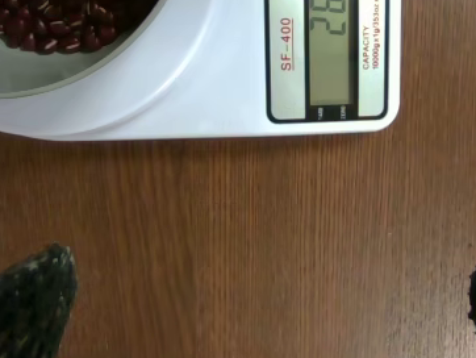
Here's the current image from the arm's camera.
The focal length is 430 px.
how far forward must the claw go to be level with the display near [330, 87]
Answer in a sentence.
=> Ignoring sideways offset, the display near [330, 87] is ahead of the fingertips along the gripper's axis by 10.9 cm.
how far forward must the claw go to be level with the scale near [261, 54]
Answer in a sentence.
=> Ignoring sideways offset, the scale near [261, 54] is ahead of the fingertips along the gripper's axis by 10.9 cm.
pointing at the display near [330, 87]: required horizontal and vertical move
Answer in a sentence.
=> To point right at the display near [330, 87], I need to shift 2.3 cm right and 0.3 cm up.
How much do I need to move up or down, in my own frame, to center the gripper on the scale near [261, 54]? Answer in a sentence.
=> To line the gripper up with the scale near [261, 54] in its own frame, it must move 1.9 cm up.
